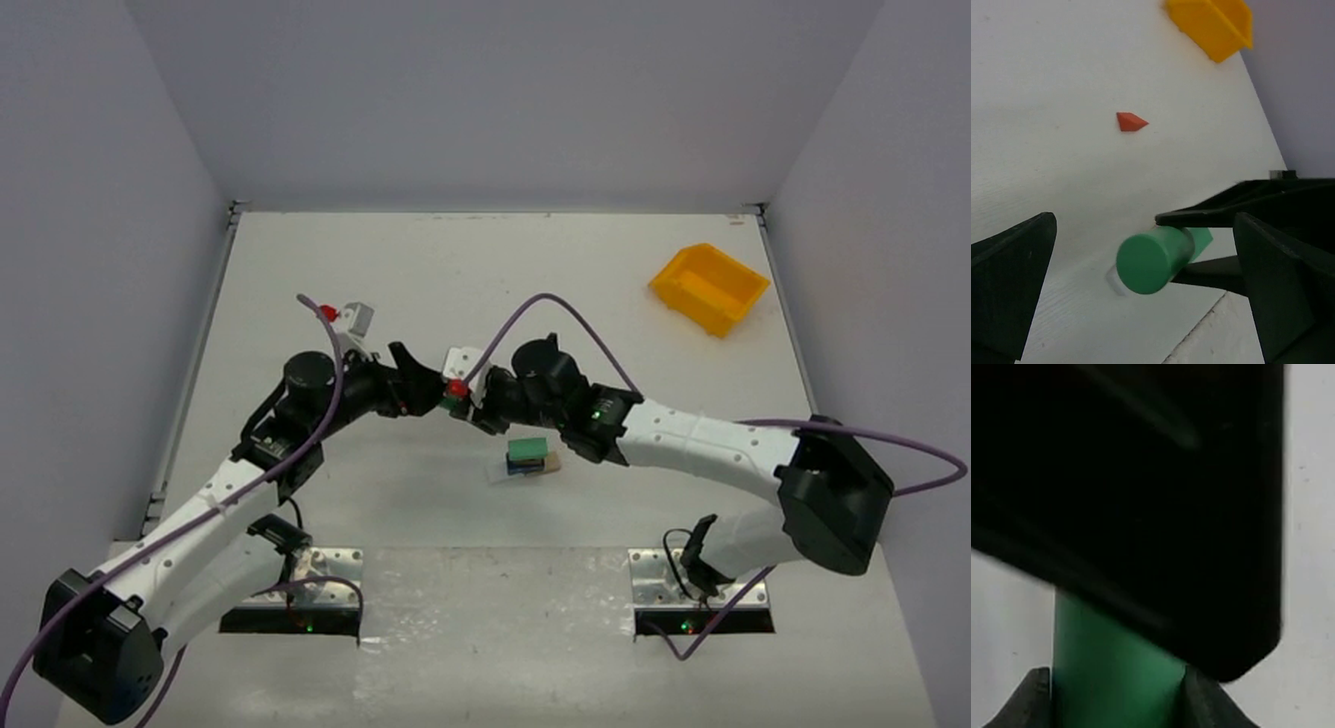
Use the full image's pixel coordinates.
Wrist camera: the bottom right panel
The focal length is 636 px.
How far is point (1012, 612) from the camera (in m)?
0.30
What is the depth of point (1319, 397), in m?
0.38
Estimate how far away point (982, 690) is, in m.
0.29
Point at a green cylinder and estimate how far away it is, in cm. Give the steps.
Location: (1113, 673)
Edge pixels: (1051, 681), (1181, 688)
Size in the image = √((1181 − 1051)² + (688 − 681)²) = 130 px
Physical size ≈ 2.7 cm
Depth = focal length × physical size ÷ size in the image = 636 × 2.7 ÷ 130 = 13.2 cm
